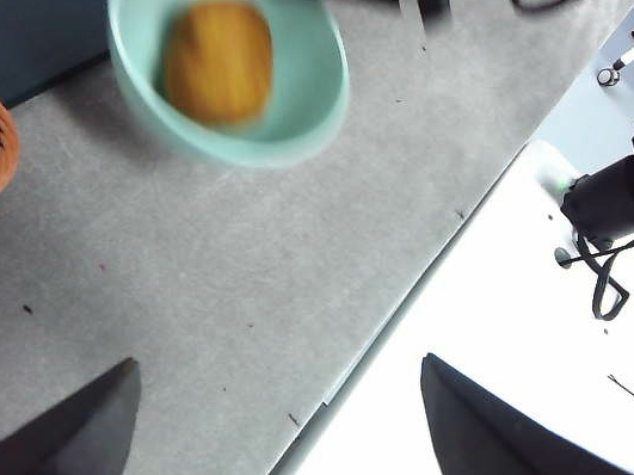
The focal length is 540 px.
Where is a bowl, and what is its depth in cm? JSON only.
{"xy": [309, 121], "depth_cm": 31.7}
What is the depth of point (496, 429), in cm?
8.7
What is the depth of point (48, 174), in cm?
30.6
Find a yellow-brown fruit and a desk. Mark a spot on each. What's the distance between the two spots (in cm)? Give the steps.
Yellow-brown fruit: pixel (217, 59), depth ≈ 29.7 cm
Desk: pixel (190, 287), depth ≈ 31.9 cm
Difference in the image plane ≈ 12.8 cm
Depth difference = 31.9 − 29.7 = 2.2 cm
Straight-line distance = √(difference in the image plane² + depth difference²) = √(12.8² + 2.2²) = 13.0 cm
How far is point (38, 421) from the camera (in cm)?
9.2
